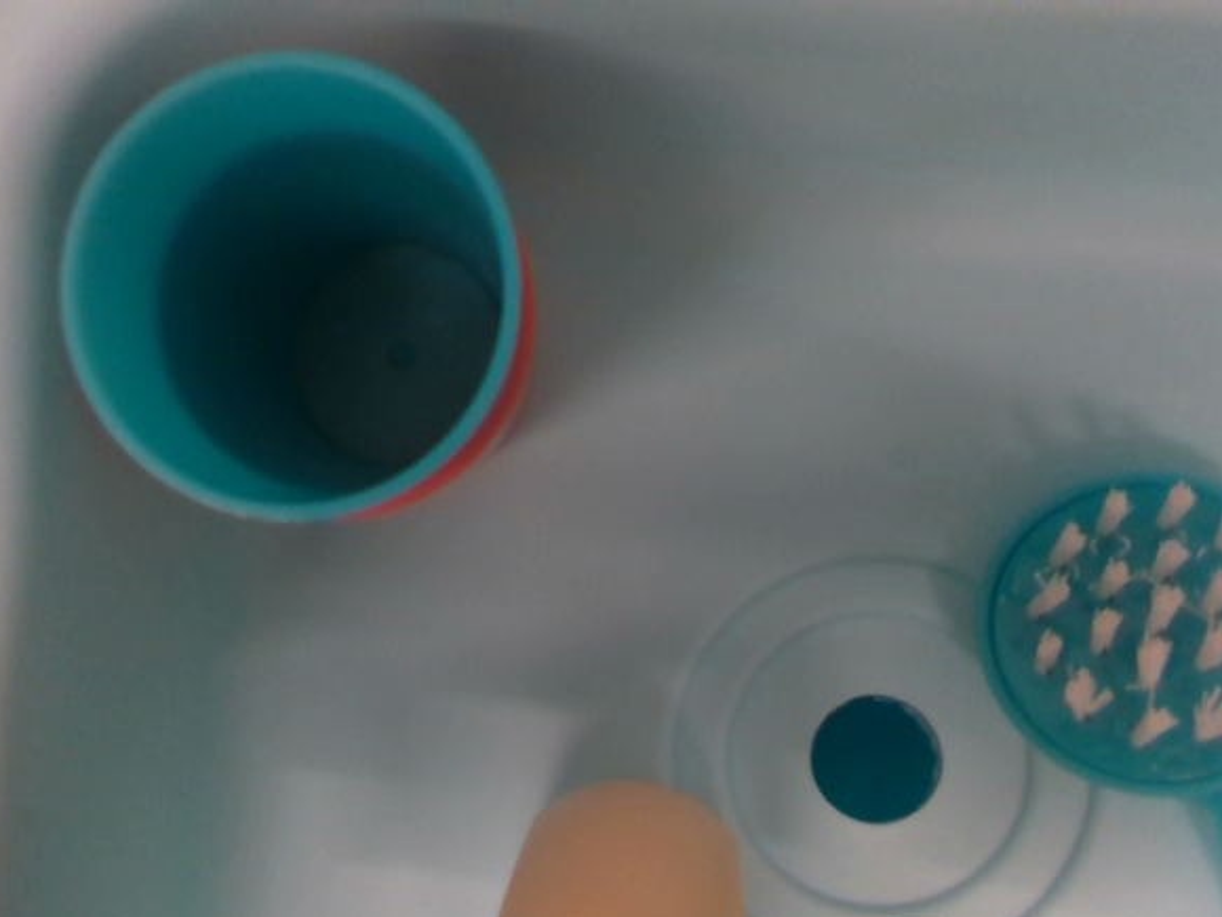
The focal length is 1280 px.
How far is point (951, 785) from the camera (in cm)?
18.3
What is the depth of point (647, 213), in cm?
18.0
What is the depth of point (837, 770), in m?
0.18
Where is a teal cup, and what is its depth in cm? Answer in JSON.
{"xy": [300, 317], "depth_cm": 16.8}
